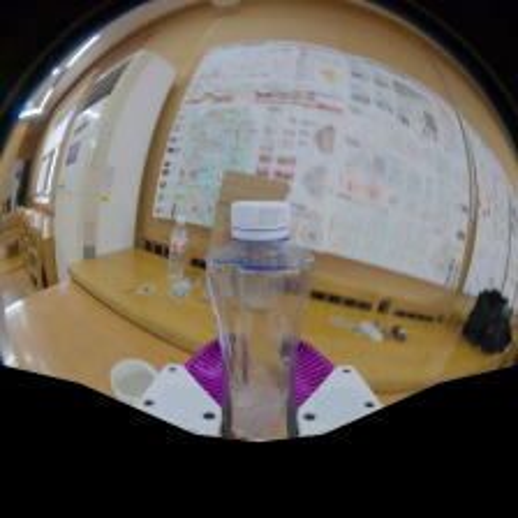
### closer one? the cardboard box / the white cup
white cup

